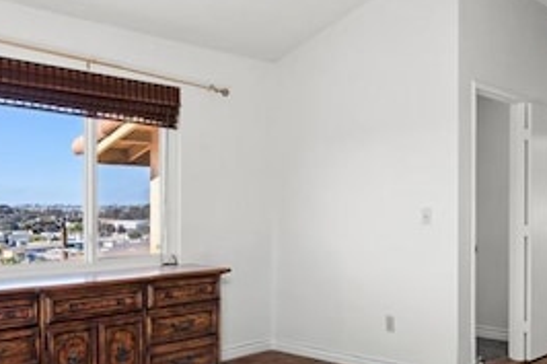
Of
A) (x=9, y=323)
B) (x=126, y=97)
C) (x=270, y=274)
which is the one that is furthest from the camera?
(x=270, y=274)

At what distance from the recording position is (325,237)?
5.20 metres

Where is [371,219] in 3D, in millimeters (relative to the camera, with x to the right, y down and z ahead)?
(755, 283, 4875)

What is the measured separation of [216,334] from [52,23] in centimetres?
226

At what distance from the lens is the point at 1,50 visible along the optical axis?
13.4ft

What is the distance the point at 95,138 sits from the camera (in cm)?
467

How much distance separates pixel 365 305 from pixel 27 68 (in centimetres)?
279

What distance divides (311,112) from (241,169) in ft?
2.43

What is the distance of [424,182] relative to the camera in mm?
4514

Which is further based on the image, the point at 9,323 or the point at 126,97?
the point at 126,97

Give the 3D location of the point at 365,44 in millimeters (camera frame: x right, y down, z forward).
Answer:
(720, -1059, 4979)

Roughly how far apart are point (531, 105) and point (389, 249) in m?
1.62

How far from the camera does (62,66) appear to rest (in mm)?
4354

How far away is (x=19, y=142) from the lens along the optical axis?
437cm

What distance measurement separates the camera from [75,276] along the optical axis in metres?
4.23

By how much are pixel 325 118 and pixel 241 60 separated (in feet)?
2.77

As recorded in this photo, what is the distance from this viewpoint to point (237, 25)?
16.2ft

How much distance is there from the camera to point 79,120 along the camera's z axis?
4.64 m

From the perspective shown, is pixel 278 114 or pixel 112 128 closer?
pixel 112 128

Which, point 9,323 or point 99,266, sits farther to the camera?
point 99,266

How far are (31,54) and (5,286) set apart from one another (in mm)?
1441

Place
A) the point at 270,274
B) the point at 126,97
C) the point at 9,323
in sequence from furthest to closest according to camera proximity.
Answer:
the point at 270,274 > the point at 126,97 > the point at 9,323

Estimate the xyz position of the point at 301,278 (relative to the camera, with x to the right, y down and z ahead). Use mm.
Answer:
(249, 801, 5375)
